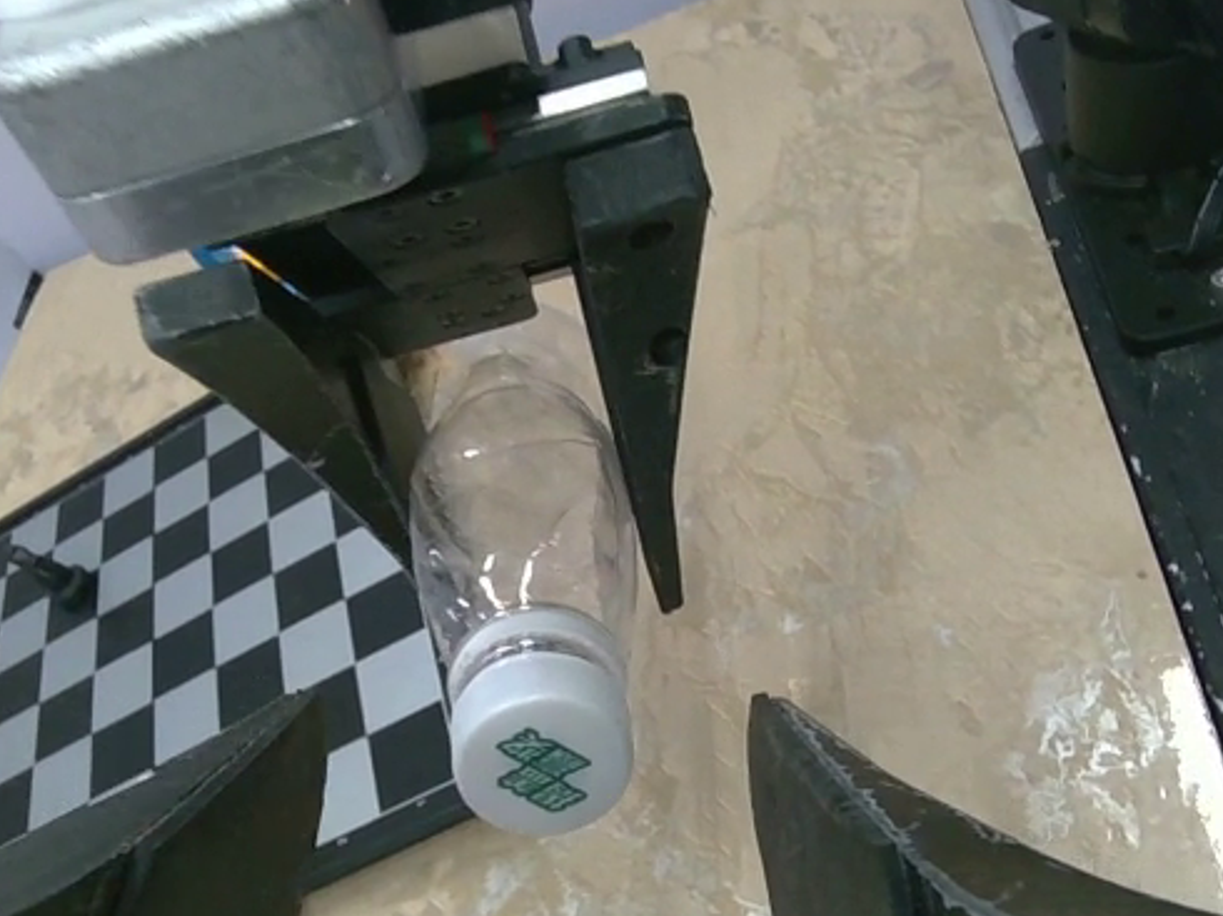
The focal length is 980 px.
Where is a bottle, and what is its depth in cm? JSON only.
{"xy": [525, 545], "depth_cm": 18.4}
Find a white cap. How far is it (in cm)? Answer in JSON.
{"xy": [540, 722], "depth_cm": 15.2}
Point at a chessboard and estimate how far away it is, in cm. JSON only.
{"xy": [248, 590], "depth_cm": 46.1}
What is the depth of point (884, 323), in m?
0.416
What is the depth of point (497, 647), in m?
0.165
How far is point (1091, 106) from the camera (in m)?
0.366
